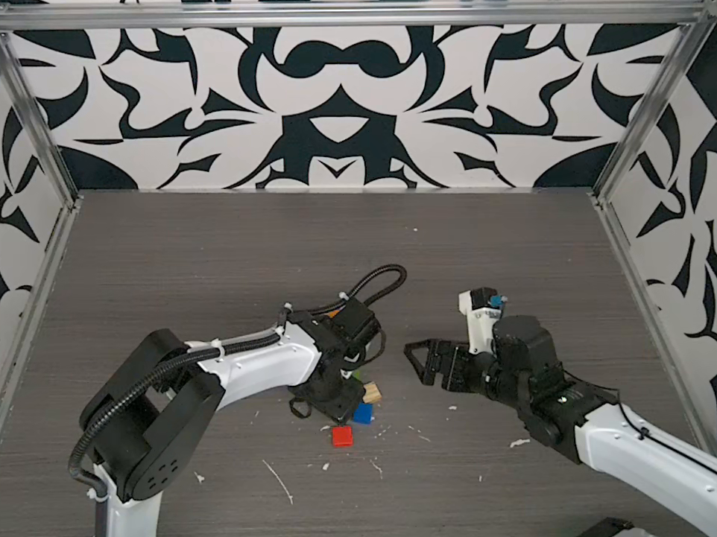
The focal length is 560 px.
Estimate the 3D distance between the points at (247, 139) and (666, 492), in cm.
92.5
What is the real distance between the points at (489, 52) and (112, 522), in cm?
94.9
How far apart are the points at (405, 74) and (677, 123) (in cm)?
50.9
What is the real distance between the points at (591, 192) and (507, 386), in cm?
74.5
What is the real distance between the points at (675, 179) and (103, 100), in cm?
109.5
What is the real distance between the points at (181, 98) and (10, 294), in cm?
49.2
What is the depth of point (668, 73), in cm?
102.5
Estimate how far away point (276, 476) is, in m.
0.85
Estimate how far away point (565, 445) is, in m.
0.62
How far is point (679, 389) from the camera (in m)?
0.98
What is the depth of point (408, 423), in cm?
90.6
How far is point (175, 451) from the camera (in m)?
0.51
